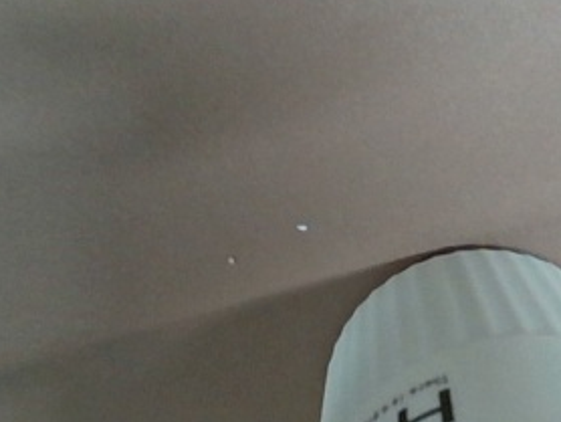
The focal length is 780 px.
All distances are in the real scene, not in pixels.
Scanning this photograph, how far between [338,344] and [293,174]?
43mm

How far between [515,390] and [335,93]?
3.24 inches

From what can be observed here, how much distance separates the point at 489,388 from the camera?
12.0 cm

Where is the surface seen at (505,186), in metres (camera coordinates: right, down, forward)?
(0.053, -0.006, 0.181)

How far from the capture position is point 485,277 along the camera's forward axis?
16.7cm

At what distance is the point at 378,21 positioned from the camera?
17.0 cm

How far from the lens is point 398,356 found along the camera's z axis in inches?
5.67

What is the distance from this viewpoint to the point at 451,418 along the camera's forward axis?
116 mm

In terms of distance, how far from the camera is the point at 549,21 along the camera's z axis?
0.552 feet

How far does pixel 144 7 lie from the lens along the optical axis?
0.17m

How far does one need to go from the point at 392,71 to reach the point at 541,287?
5.8 cm

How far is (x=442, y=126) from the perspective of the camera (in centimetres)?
17.7

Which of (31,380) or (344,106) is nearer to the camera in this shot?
(344,106)

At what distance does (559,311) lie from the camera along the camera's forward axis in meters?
0.15

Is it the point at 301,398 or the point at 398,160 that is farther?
the point at 301,398

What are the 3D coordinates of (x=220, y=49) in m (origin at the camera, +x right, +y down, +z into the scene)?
(-0.012, -0.035, 0.173)

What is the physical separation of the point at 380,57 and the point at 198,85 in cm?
4.0

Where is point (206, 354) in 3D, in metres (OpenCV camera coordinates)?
(-0.018, 0.036, 0.197)

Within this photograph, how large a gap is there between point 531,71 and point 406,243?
0.05m

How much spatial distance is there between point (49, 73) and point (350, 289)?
8.4 cm

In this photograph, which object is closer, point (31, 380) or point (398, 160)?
point (398, 160)
